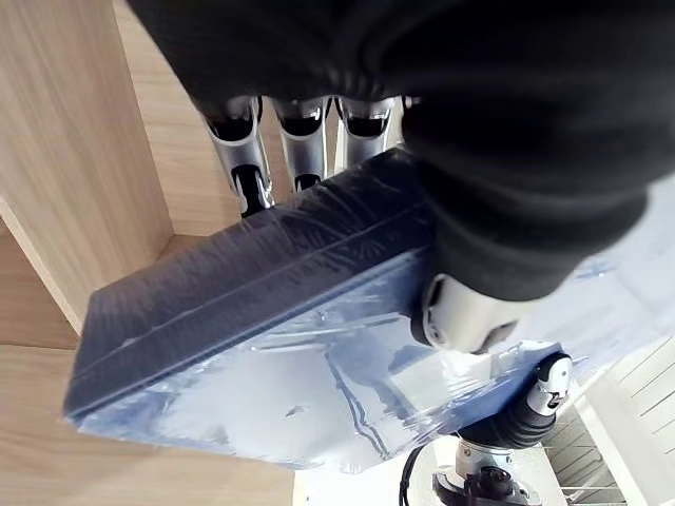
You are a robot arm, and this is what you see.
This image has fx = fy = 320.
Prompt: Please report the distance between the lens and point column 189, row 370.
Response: Estimated at 8.4 cm.

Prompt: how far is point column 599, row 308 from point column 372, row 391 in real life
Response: Approximately 11.9 cm.

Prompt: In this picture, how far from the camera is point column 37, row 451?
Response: Depth: 43.9 cm.

